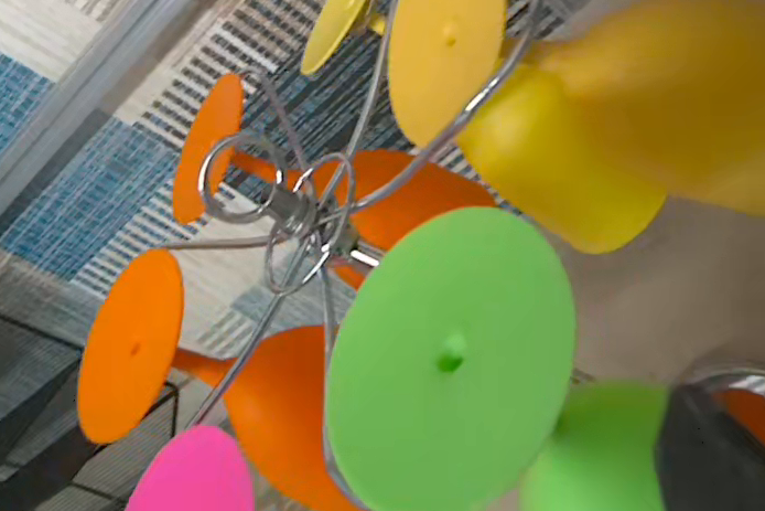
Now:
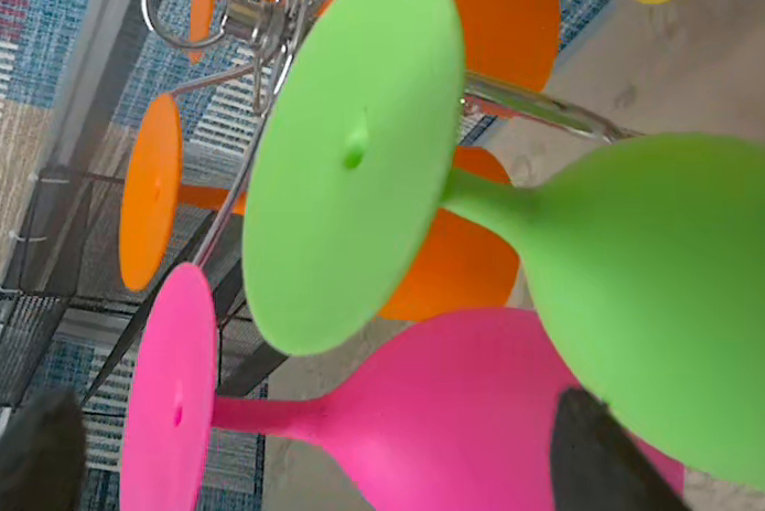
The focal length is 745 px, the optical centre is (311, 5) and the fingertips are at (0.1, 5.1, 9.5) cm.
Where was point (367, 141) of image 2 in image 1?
[465, 349]
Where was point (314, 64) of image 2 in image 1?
[407, 272]
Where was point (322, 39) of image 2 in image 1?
[416, 253]
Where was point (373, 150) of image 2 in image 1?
[473, 360]
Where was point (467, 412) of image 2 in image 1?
out of view
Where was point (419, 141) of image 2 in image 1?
[528, 369]
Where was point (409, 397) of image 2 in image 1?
out of view
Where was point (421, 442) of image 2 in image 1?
out of view
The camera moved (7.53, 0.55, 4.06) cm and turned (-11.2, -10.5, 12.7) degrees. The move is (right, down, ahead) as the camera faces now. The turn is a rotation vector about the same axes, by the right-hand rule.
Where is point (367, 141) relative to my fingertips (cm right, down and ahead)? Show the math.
Match in image 1: (465, 349)
Lens distortion: small
Corrected for the turn = (465, 349) rotated by (11.2, 10.5, -12.7) degrees = (657, 145)
Shift in x = 657 - 367 = 290 px
Pixels from centre = 657 - 311 = 346 px
Depth = (focal length * move right - pixels from centre * move ahead) / shift = (745 * 7.53 - 346 * 4.06) / 290 = (5609.85 - 1404.76) / 290 = 4205.09 / 290 = 14.5 cm
Right of the camera = (x - centre x) * depth / focal length = (367 - 311) * 14.5 / 745 = 1.1 cm
Down from the camera = (y - centre y) * depth / focal length = (141 - 5) * 14.5 / 745 = 2.6 cm
From the fingertips = (right, down, depth) - fingertips = (1.1, 2.6, 14.5) - (0.1, 5.1, 9.5) = (1.0, -2.5, 5.0) cm
If I closed now, would that point be between the fingertips? no
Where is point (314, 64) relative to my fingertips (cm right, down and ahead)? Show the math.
Match in image 1: (407, 272)
Lens distortion: small
Corrected for the turn = (407, 272) rotated by (11.2, 10.5, -12.7) degrees = (584, 84)
Shift in x = 584 - 314 = 270 px
Pixels from centre = 584 - 311 = 273 px
Depth = (focal length * move right - pixels from centre * move ahead) / shift = (745 * 7.53 - 273 * 4.06) / 270 = (5609.85 - 1108.38) / 270 = 4501.47 / 270 = 16.7 cm
Right of the camera = (x - centre x) * depth / focal length = (314 - 311) * 16.7 / 745 = 0.1 cm
Down from the camera = (y - centre y) * depth / focal length = (64 - 5) * 16.7 / 745 = 1.3 cm
From the fingertips = (right, down, depth) - fingertips = (0.1, 1.3, 16.7) - (0.1, 5.1, 9.5) = (0.0, -3.8, 7.2) cm
If I closed now, would that point be between the fingertips? no
